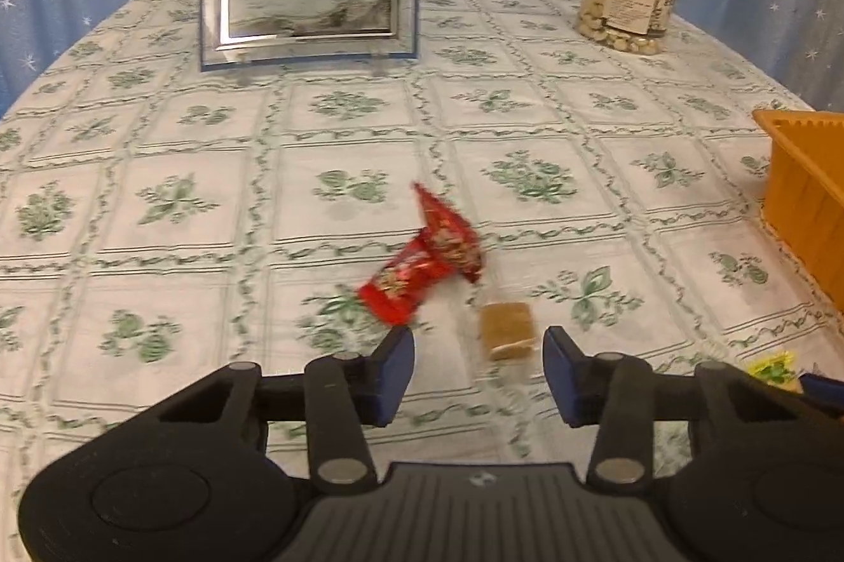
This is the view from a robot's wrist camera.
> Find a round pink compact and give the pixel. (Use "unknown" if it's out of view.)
unknown
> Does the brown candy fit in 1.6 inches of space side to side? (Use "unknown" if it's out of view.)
Yes
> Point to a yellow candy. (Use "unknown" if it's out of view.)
(774, 368)
